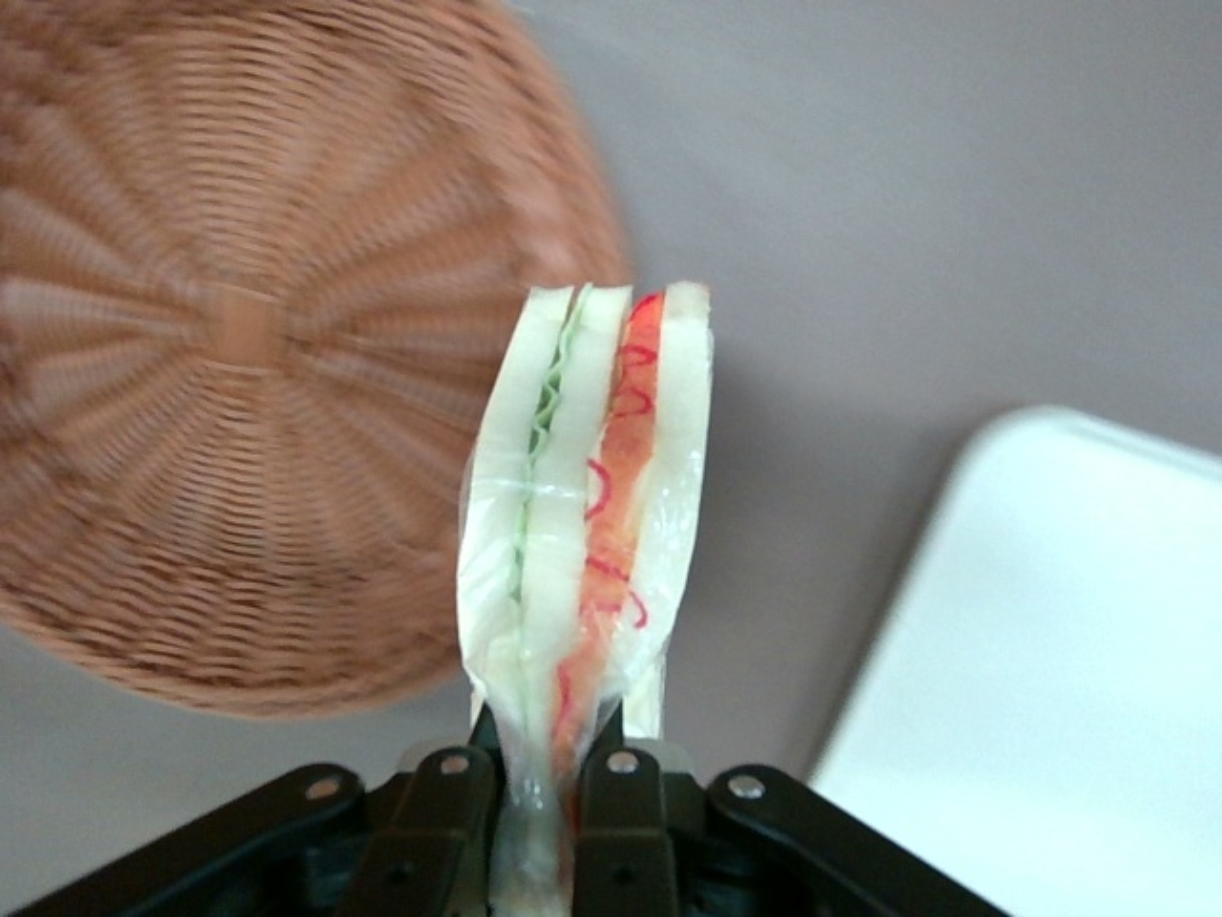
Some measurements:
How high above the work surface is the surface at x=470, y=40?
57 mm
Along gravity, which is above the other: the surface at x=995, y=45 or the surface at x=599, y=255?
The surface at x=599, y=255
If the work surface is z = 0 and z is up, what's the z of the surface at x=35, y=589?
45 mm
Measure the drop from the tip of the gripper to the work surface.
151 mm
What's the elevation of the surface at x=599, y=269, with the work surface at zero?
59 mm
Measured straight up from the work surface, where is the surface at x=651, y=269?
0 mm
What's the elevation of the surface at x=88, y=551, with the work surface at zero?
26 mm
